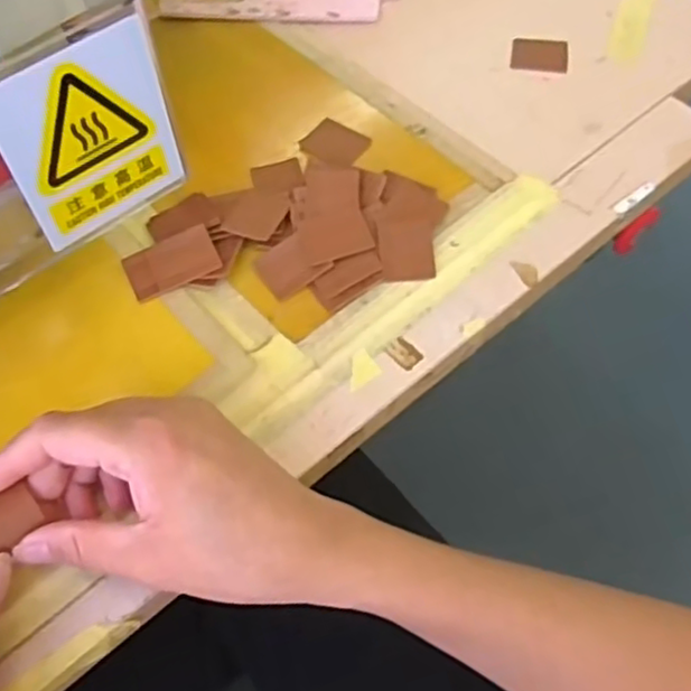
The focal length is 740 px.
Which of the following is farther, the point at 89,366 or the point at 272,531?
the point at 89,366

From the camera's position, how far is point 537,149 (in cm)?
49.1

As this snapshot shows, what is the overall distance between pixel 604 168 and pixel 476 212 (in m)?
0.092

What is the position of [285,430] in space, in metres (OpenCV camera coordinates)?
(-0.032, 0.045, 0.389)

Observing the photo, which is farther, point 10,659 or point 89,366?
point 89,366

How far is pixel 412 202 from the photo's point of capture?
1.508ft

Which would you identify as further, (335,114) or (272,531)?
(335,114)

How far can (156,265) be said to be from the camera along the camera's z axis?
0.433m

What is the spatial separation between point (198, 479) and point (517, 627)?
0.166m

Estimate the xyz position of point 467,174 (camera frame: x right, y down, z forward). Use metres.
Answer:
(0.077, -0.109, 0.475)

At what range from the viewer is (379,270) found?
1.425 ft

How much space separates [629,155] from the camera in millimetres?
483

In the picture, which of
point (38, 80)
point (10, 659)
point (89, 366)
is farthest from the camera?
point (89, 366)

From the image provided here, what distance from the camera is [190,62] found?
531 mm

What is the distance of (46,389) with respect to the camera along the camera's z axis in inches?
15.76

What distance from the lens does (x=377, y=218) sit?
1.469 ft

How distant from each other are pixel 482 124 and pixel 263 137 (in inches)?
5.78

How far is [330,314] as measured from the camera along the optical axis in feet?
1.393

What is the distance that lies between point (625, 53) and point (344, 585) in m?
0.427

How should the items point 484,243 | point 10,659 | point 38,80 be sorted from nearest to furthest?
1. point 38,80
2. point 10,659
3. point 484,243

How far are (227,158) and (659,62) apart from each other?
1.017ft

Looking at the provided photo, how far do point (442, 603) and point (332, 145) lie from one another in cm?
29.7

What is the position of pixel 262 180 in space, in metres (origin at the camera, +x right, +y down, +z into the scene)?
(-0.054, -0.107, 0.480)
